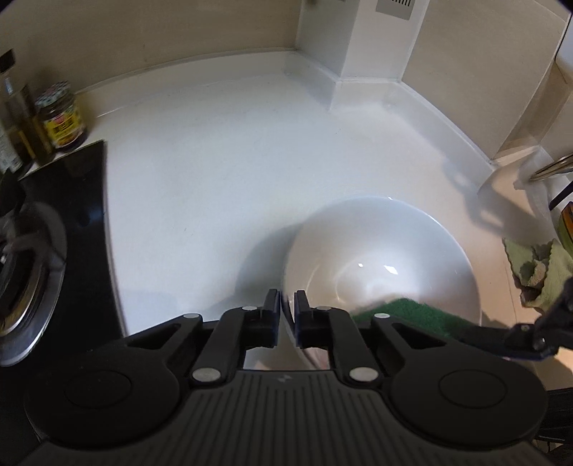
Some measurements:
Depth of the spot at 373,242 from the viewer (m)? ~0.210 meters
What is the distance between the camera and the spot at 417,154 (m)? ~0.385 meters
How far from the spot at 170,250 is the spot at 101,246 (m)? ~0.077 meters
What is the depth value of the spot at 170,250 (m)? ~0.242 meters
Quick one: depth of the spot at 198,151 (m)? ~0.319 meters
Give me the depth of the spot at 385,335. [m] ~0.080 meters
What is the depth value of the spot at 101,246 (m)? ~0.225 meters
